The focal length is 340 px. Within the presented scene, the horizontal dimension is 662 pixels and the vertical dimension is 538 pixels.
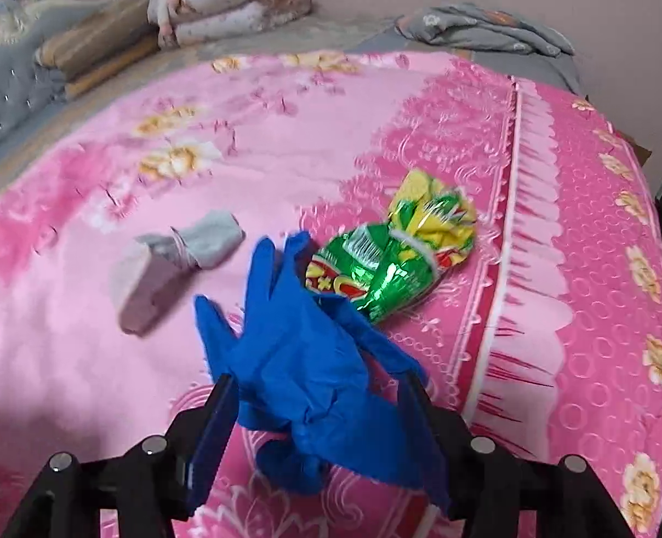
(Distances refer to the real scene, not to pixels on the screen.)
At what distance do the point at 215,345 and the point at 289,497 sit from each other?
0.085 m

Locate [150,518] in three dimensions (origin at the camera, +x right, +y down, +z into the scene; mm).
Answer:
(-34, 47, 44)

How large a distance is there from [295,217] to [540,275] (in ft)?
0.561

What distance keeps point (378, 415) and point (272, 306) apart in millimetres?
67

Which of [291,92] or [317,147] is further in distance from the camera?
[291,92]

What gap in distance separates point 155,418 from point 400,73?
514 mm

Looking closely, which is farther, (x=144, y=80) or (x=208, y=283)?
(x=144, y=80)

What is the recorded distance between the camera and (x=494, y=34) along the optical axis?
2.350 ft

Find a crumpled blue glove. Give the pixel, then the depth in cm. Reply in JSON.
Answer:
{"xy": [295, 353], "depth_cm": 13.5}

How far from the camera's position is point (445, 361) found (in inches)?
6.25

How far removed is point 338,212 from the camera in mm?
234

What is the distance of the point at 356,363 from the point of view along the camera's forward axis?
129 millimetres

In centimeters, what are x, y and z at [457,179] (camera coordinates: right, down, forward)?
(10.2, -7.3, 25.1)

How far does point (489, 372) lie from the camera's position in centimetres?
15.2

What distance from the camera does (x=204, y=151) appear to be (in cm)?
31.8

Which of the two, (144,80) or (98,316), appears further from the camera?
(144,80)

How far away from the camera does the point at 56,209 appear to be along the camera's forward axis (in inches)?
11.53

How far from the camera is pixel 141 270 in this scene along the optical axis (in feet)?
0.555
